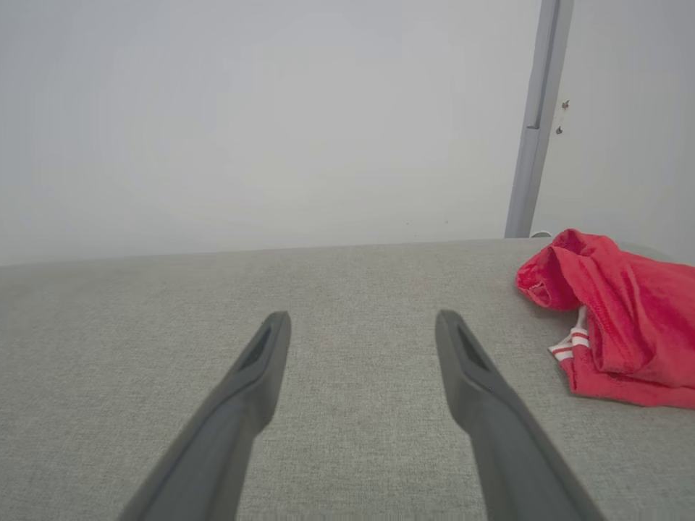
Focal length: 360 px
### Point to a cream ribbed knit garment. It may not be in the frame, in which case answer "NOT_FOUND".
NOT_FOUND

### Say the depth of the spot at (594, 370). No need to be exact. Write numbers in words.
twenty-three centimetres

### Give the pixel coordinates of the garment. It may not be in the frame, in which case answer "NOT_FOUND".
(666, 329)

